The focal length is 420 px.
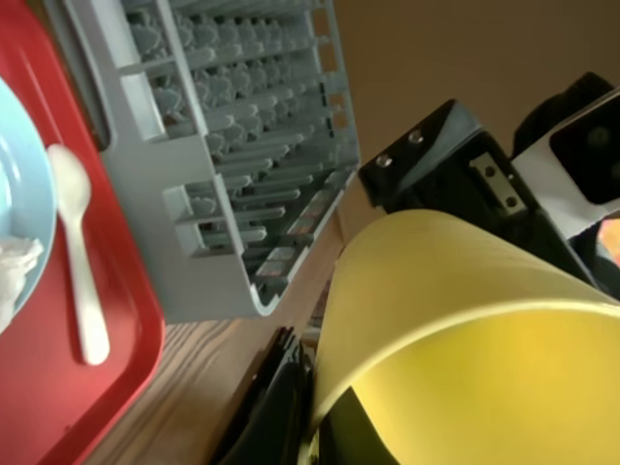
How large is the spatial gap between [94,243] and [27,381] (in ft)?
0.334

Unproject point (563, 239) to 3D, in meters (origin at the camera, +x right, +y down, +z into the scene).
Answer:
(0.119, 0.003, 0.195)

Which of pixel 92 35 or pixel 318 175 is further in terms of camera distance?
pixel 318 175

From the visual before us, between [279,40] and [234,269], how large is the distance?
407 millimetres

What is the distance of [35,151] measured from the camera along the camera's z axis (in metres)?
0.257

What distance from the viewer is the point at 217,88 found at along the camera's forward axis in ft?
1.517

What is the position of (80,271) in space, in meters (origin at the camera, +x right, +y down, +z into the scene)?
(-0.161, 0.028, 0.294)

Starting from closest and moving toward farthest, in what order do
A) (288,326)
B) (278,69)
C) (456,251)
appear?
1. (456,251)
2. (278,69)
3. (288,326)

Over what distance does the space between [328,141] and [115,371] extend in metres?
0.496

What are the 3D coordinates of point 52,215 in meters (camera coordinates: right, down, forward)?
(-0.161, -0.011, 0.262)

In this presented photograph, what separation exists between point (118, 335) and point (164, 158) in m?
0.144

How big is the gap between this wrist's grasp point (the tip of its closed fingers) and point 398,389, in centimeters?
5.4

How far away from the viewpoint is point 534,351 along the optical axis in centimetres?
12.4

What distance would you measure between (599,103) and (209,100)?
0.378 metres

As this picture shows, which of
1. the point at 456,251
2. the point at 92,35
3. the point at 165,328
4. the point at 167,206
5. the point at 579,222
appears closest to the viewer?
the point at 456,251

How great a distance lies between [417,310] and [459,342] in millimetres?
76

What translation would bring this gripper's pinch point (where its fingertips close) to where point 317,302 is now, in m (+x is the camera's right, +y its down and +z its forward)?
(0.013, 0.094, 0.669)

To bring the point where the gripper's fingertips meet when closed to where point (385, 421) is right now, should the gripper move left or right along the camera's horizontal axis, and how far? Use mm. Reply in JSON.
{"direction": "right", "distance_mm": 23}

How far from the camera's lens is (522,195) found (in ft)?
0.665

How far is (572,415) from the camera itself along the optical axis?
0.113 m

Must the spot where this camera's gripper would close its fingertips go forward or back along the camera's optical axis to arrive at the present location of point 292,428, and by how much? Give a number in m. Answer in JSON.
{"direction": "back", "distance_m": 0.030}

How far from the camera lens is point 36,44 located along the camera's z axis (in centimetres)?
27.3

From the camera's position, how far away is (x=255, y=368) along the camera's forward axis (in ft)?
1.757

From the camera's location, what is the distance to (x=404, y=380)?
0.458ft

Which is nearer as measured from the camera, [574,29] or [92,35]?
[92,35]

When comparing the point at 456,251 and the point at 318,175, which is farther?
the point at 318,175

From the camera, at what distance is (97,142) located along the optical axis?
12.26 inches
